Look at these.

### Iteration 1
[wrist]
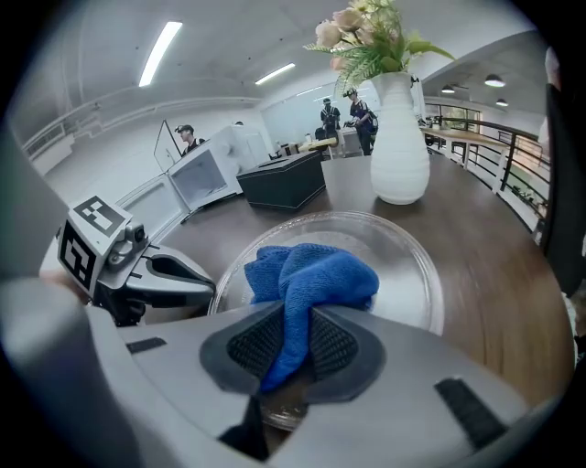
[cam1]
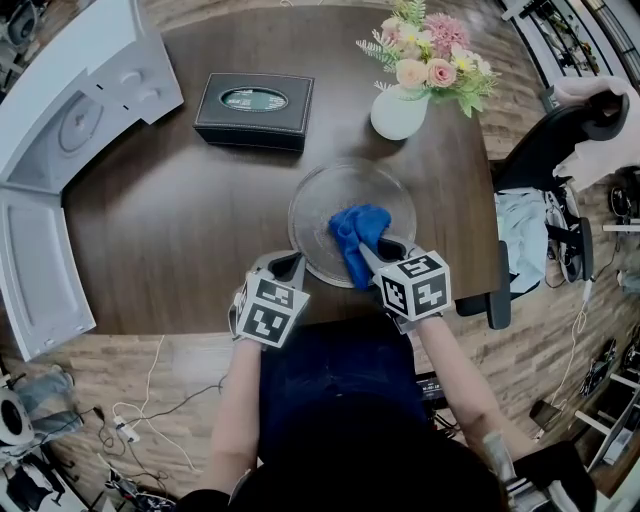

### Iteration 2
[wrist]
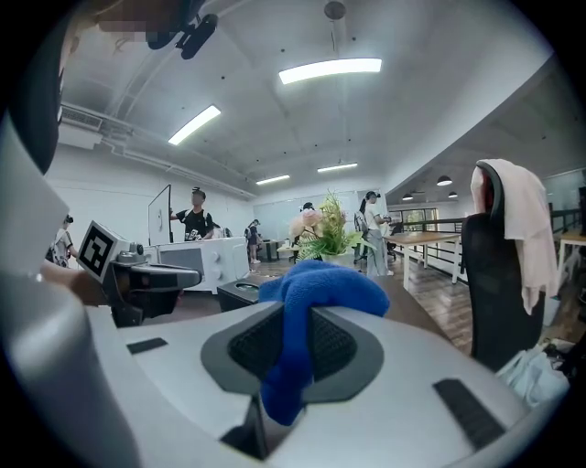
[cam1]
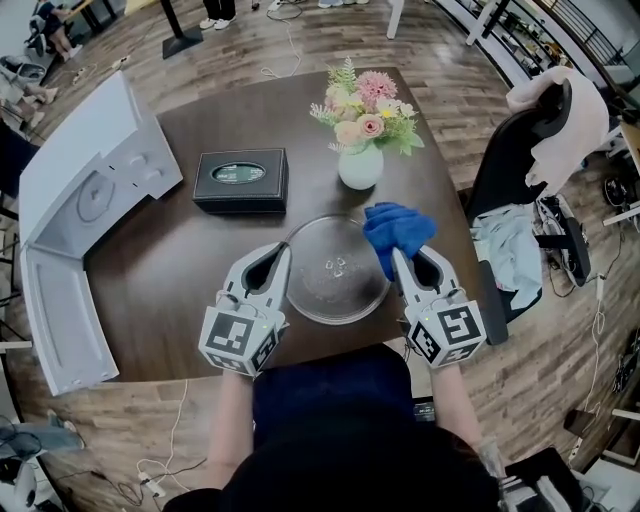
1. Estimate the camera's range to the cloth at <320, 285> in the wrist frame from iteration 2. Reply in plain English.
Approximately 95 mm.
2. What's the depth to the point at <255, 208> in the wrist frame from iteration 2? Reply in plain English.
The camera is 5403 mm from the point at <255, 208> in the wrist frame from iteration 2.
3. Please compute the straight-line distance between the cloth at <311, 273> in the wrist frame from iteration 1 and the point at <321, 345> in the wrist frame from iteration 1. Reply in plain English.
Estimated: 53 mm.
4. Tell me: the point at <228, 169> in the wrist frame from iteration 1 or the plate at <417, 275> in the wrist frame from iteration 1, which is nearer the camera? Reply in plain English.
The plate at <417, 275> in the wrist frame from iteration 1.
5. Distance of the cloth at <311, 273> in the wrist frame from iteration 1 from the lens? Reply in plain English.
Maybe 102 mm.
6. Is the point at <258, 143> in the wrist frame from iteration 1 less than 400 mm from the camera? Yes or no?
No
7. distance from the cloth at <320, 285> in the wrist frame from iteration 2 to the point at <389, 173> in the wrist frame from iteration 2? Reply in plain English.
~5367 mm
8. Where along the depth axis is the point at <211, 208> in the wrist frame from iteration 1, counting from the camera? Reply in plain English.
Estimated at 554 mm.
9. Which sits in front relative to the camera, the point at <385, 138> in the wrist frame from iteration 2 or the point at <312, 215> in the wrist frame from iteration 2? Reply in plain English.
The point at <312, 215> in the wrist frame from iteration 2 is nearer.
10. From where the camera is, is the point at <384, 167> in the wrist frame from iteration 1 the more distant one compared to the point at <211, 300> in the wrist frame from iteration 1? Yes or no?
Yes
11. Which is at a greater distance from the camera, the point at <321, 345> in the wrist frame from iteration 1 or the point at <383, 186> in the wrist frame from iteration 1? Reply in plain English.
The point at <383, 186> in the wrist frame from iteration 1 is further away.
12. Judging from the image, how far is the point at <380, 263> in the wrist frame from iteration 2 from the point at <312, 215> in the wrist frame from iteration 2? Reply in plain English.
Around 2796 mm, point to point.
